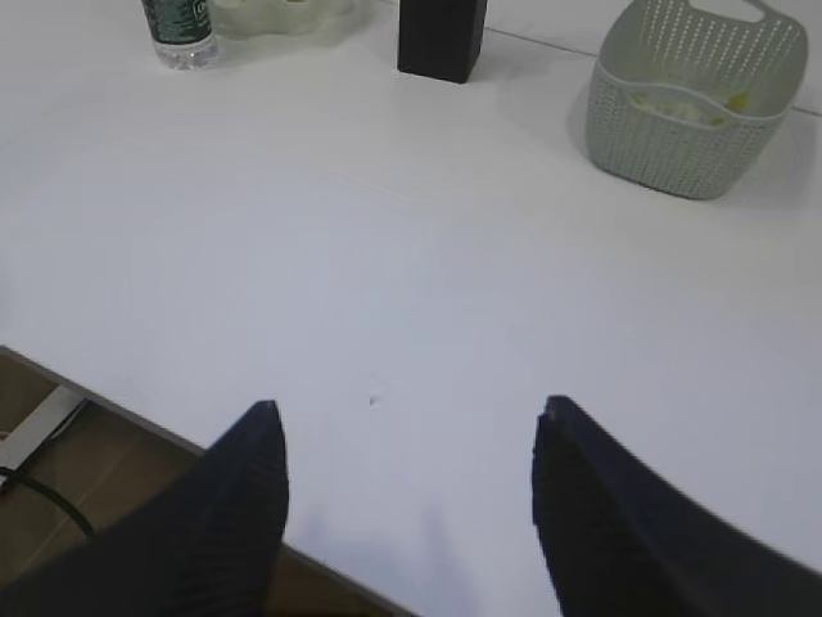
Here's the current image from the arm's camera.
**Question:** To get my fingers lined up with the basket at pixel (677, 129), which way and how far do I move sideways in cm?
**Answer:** 21.3 centimetres to the right

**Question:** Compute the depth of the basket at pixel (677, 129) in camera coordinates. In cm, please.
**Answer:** 48.2 centimetres

